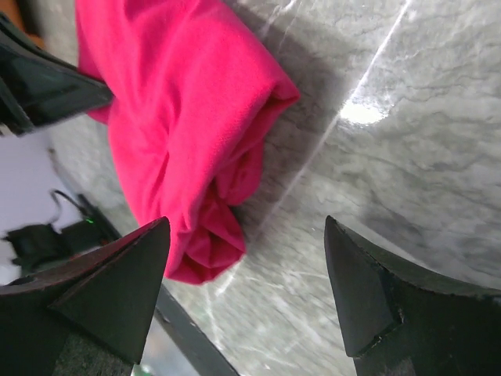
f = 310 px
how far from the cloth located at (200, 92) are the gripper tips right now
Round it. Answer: 7 cm
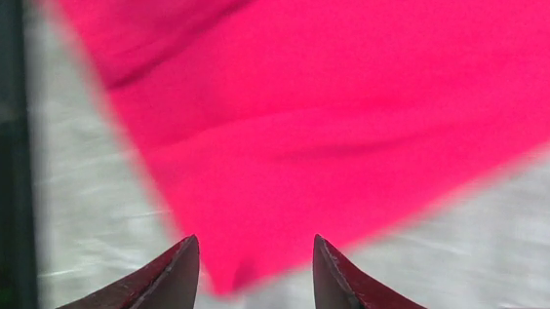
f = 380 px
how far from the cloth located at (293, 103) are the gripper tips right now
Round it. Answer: 9 cm
